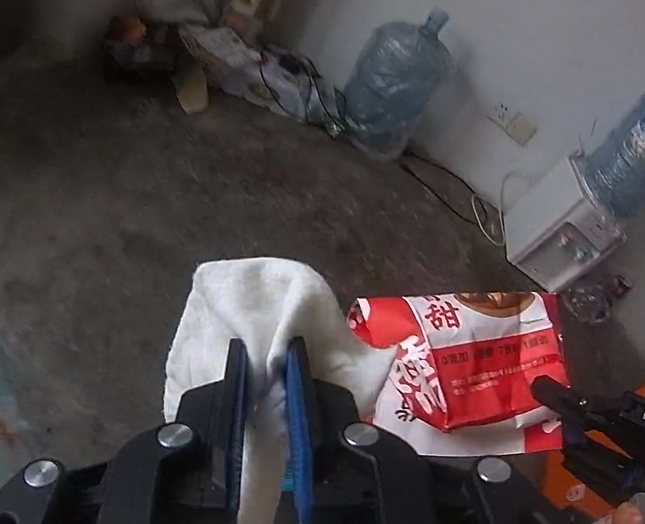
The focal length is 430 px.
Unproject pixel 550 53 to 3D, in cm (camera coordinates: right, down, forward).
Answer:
(76.6, -65.6, 113.2)

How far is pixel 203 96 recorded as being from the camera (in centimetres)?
108.2

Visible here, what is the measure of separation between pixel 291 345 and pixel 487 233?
1425 millimetres

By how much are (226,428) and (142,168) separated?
0.91m

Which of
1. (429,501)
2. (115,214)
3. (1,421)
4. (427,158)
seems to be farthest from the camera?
(427,158)

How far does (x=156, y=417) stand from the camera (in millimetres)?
619

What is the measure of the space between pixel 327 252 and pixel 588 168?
94.0 cm

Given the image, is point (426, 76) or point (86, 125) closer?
point (86, 125)

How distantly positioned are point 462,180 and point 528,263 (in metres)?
0.40

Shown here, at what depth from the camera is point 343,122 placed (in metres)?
1.27

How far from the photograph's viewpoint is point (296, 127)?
1225 millimetres

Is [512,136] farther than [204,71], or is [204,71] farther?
[512,136]

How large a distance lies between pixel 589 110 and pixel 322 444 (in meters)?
1.54

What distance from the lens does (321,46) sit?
1.36 metres

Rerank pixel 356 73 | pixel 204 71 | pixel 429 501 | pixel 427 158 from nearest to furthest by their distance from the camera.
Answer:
1. pixel 429 501
2. pixel 204 71
3. pixel 356 73
4. pixel 427 158

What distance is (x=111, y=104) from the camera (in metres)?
0.93

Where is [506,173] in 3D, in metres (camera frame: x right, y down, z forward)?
(0.687, -0.315, 1.460)

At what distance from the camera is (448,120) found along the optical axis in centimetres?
141.1

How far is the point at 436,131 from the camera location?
4.766 feet

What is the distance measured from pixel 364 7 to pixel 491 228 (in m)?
0.87

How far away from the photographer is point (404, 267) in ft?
3.61

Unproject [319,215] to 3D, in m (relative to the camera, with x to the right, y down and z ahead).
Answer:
(-0.006, -0.114, 1.057)

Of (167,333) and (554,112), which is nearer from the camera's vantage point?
(167,333)
